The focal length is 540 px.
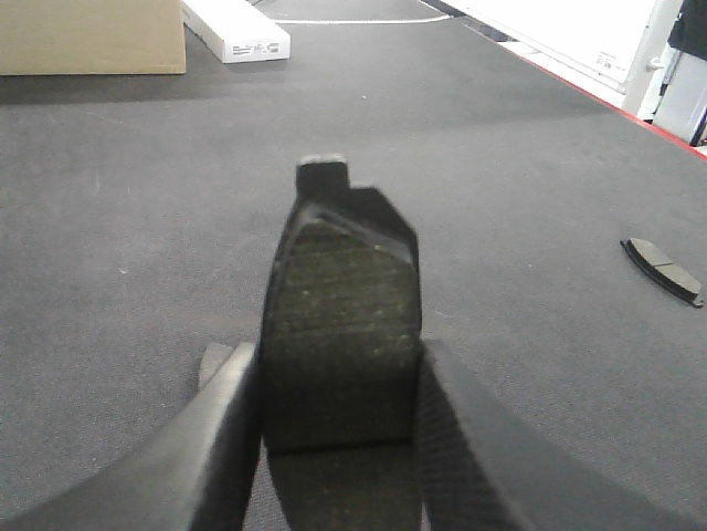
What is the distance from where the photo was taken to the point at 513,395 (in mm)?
458

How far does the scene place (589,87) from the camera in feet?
3.669

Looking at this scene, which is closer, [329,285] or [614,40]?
[329,285]

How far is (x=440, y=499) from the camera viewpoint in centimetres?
9.1

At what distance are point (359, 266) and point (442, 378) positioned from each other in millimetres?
28

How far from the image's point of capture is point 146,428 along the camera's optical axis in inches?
15.91

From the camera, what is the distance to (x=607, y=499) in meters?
0.067

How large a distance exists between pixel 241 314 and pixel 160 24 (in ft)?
2.097

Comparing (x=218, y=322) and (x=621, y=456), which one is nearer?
(x=621, y=456)

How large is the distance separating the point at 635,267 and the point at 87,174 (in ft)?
2.175

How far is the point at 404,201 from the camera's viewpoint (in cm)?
69.0

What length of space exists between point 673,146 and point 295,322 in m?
0.992

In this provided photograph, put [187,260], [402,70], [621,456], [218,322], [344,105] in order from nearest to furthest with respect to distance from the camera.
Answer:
[621,456] < [218,322] < [187,260] < [344,105] < [402,70]

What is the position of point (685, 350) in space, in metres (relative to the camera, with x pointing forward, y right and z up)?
(0.520, 0.329, -0.103)

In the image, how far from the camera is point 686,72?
4.978 ft

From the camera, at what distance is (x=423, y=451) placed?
0.106 meters

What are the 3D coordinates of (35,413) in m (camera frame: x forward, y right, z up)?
(0.407, -0.224, -0.127)

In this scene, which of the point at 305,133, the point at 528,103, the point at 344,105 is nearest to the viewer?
the point at 305,133

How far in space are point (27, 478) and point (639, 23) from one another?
113.6 centimetres

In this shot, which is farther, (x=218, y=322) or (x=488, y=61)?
(x=488, y=61)

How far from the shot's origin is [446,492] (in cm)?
8.7

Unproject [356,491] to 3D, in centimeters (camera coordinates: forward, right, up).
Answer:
(12.5, 0.4, -5.7)
